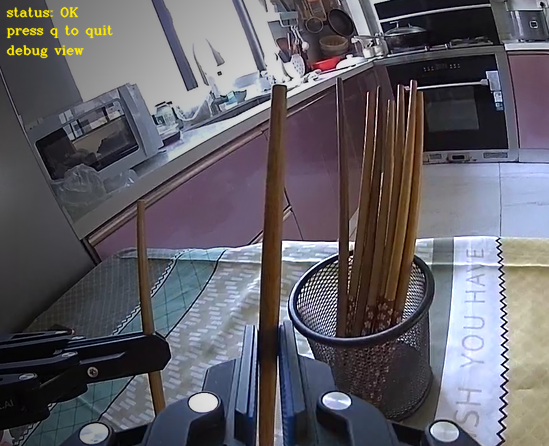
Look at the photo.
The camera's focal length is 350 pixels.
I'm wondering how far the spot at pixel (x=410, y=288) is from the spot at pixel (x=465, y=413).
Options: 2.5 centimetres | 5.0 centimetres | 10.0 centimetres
10.0 centimetres
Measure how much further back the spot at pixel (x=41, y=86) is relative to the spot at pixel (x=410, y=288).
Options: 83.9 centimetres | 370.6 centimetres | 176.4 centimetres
83.9 centimetres
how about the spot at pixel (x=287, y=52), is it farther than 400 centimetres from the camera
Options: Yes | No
No
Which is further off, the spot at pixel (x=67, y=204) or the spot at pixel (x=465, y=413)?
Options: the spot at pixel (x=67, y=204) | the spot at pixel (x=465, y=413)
the spot at pixel (x=67, y=204)
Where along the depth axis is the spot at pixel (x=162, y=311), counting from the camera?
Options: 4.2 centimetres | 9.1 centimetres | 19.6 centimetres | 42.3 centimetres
42.3 centimetres
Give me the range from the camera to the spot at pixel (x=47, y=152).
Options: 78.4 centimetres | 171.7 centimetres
78.4 centimetres
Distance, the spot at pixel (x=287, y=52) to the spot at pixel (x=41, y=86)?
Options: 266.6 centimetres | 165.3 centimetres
165.3 centimetres
